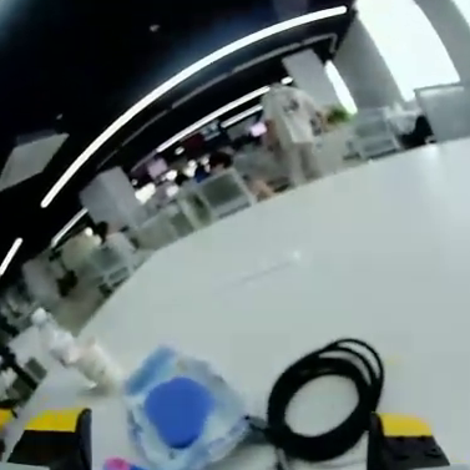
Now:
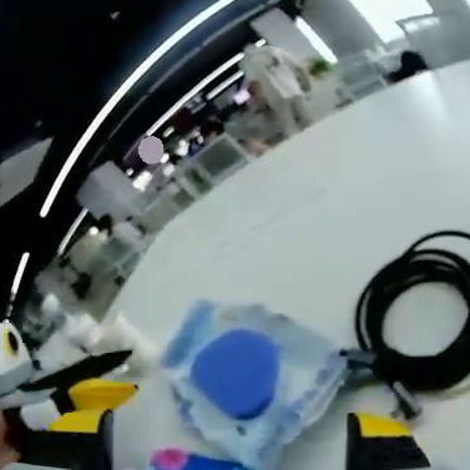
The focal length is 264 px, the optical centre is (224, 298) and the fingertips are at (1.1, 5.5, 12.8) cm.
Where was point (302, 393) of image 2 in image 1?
[215, 439]
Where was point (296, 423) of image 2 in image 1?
[205, 458]
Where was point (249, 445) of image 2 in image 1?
[173, 467]
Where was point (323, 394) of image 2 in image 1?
[228, 443]
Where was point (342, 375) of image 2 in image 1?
[244, 433]
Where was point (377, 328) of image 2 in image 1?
[281, 404]
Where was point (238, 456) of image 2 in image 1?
out of view
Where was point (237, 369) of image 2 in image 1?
[178, 410]
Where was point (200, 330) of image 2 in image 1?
[158, 370]
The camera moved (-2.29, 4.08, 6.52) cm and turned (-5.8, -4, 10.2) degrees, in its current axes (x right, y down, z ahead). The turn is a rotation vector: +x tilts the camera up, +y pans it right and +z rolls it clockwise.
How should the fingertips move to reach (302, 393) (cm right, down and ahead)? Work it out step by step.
Same point in image 1: (215, 439)
Lens distortion: too large to triangulate
Depth ≈ 16.6 cm
Right of the camera ≈ 5.3 cm
Down from the camera ≈ 6.5 cm
Offset = (right, down, depth) - fingertips = (5.3, 6.5, 16.6) - (1.1, 5.5, 12.8) = (4.2, 1.0, 3.8) cm
Between the fingers? no
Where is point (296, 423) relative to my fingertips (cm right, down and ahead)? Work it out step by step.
Same point in image 1: (205, 458)
Lens distortion: too large to triangulate
Depth ≈ 13.9 cm
Right of the camera ≈ 4.2 cm
Down from the camera ≈ 7.4 cm
Offset = (right, down, depth) - fingertips = (4.2, 7.4, 13.9) - (1.1, 5.5, 12.8) = (3.1, 1.9, 1.1) cm
Between the fingers? no
